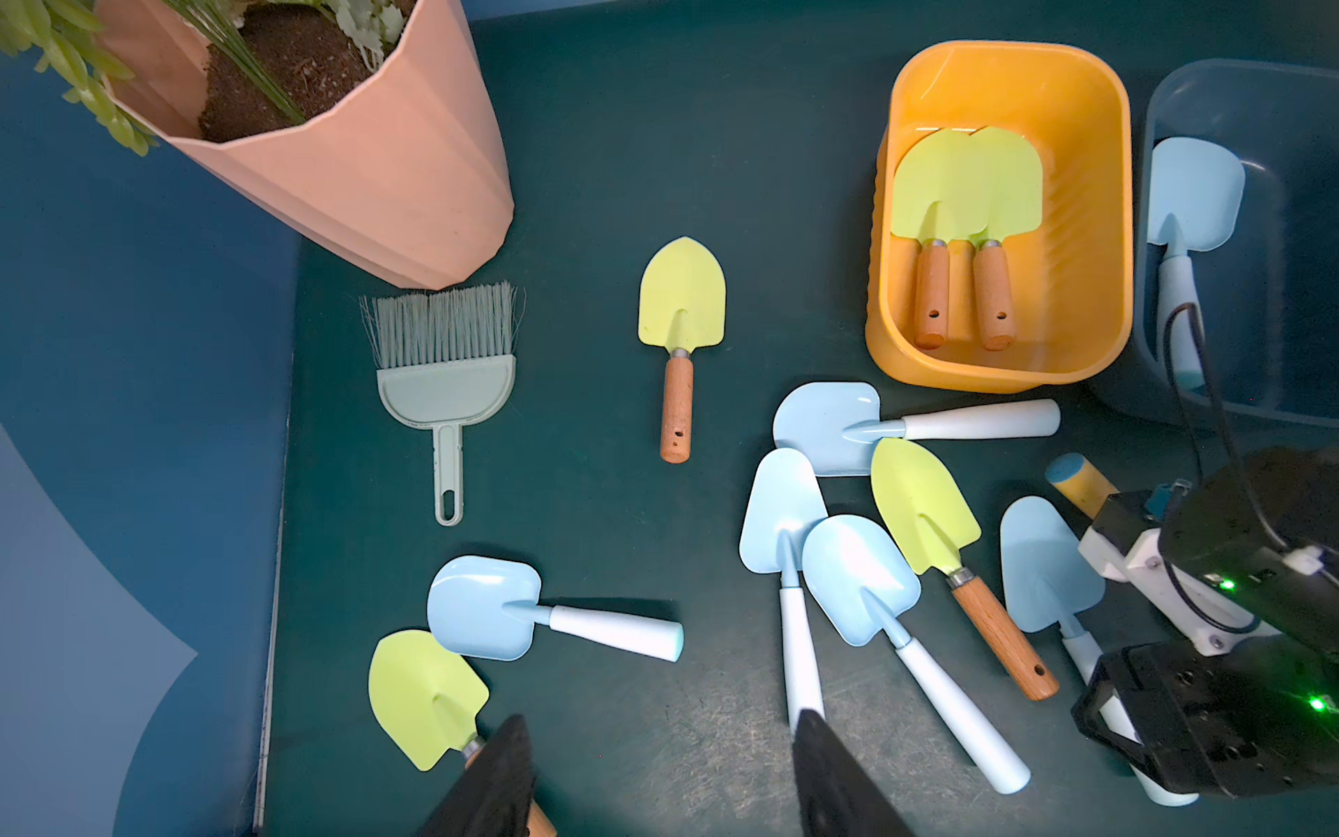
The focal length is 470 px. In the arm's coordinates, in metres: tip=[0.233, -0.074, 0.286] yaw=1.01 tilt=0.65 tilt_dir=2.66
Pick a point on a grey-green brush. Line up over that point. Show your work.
Grey-green brush: at (445, 376)
Where the gripper would land: (684, 577)
Error right in the image ~ -0.200 m
Error up in the image ~ 0.154 m
Image right, in the arm's axes = (cos(yaw), sin(yaw)) = (cos(1.01), sin(1.01)) = (0.532, 0.847)
Image up, in the arm's axes = (-sin(yaw), cos(yaw)) = (-0.847, 0.532)
Move = error right * image right + error up * image up = -0.200 * (0.532, 0.847) + 0.154 * (-0.847, 0.532) = (-0.237, -0.087) m
New position = tip + move = (0.233, -0.074) + (-0.237, -0.087) = (-0.004, -0.161) m
Distance to move = sqrt((-0.237)**2 + (-0.087)**2) = 0.252 m
Lined up before moving (within 0.02 m)? 0.252 >= 0.02, so no
